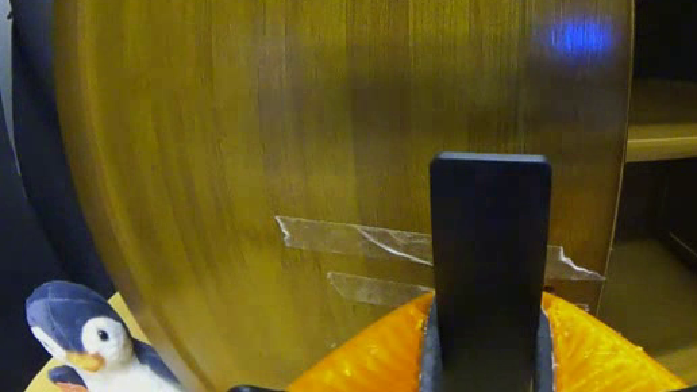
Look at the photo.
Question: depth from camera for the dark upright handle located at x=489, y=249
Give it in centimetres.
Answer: 11.6 cm.

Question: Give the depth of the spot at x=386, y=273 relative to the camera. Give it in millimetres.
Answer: 205 mm.

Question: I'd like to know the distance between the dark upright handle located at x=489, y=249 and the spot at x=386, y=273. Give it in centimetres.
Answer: 9.4 cm.

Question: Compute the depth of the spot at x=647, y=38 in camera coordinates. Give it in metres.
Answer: 0.388 m.

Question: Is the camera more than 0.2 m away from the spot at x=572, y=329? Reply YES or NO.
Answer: NO.

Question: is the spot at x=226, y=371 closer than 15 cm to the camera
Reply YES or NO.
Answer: NO.

